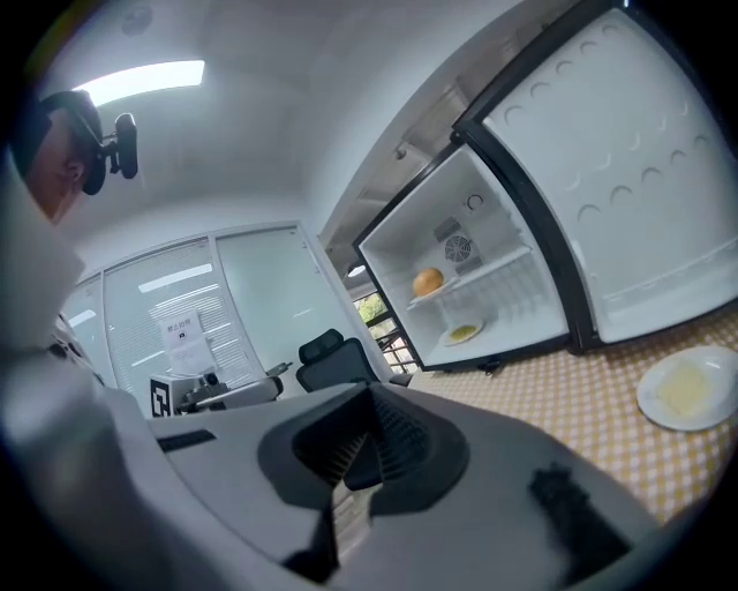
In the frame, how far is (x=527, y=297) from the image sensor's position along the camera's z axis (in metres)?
0.407

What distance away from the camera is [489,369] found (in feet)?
1.145

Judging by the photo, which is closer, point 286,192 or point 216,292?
point 216,292

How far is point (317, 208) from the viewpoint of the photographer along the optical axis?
1.856m

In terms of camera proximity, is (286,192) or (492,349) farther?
(286,192)

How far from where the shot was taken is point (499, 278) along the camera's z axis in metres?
0.453

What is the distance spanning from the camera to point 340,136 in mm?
1323

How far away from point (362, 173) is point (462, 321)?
148.3cm

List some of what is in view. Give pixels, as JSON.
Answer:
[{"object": "table plate", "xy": [690, 389]}]

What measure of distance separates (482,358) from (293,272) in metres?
1.680

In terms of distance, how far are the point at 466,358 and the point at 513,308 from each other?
0.228 m

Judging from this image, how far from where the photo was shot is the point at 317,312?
1622 mm

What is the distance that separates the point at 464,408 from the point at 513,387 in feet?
1.103

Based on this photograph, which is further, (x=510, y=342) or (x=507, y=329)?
(x=507, y=329)

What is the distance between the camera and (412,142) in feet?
8.052

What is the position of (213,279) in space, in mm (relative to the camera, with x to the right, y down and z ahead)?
(-1310, -128, 1168)

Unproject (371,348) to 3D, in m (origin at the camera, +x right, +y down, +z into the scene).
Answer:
(0.011, 0.511, 1.646)

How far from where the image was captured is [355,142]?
123.8cm
